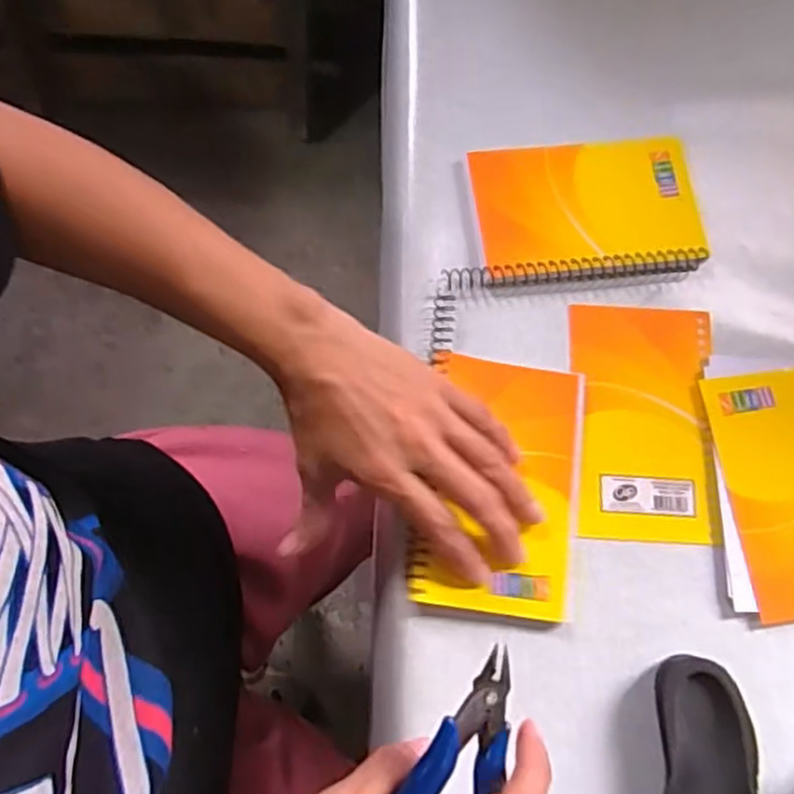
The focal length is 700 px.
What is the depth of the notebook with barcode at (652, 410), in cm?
38.3
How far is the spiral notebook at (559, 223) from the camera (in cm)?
40.7
